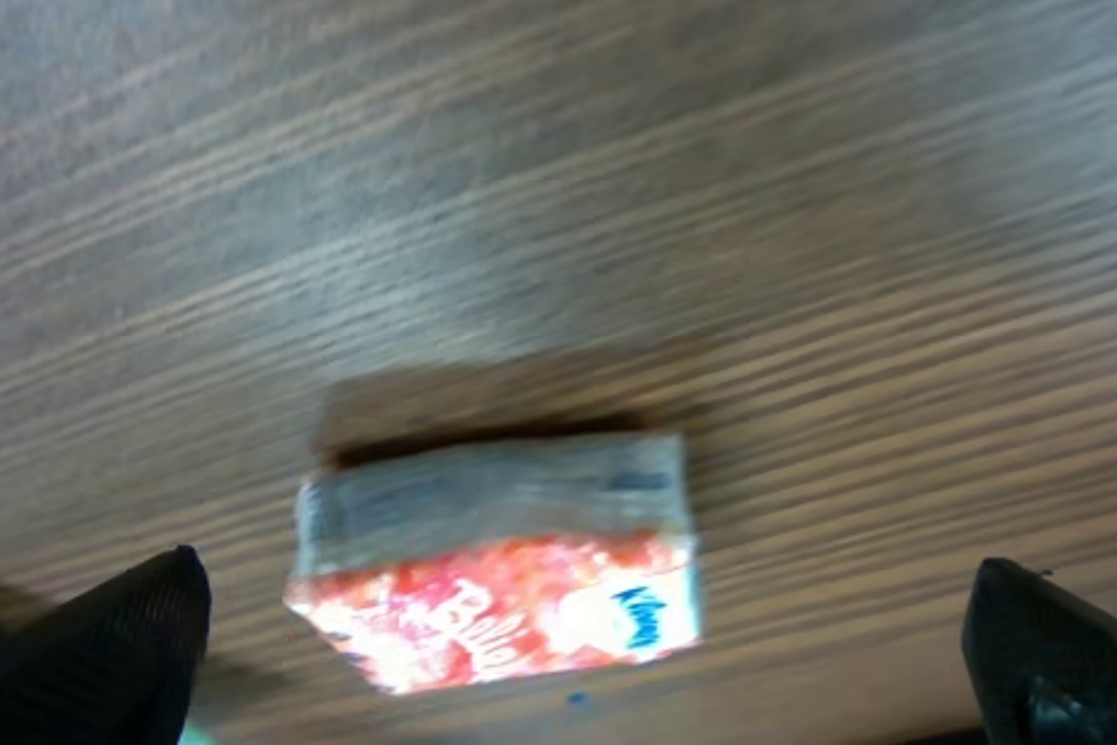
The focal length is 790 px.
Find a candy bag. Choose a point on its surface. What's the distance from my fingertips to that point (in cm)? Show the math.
Where the fingertips would meet: at (585, 593), depth: about 9.5 cm
Candy bag: at (500, 553), depth: about 13.5 cm
Ahead = object depth - fingertip depth = 13.5 - 9.5 = 4.0 cm
Right of the fingertips: about -1.5 cm
Down from the fingertips: about 0.8 cm
Total distance = sqrt(ahead^2 + right^2 + down^2) = sqrt(4.0^2 + (-1.5)^2 + 0.8^2) = 4.3 cm
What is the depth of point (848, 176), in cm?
12.2
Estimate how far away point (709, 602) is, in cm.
20.3
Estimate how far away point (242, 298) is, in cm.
13.0
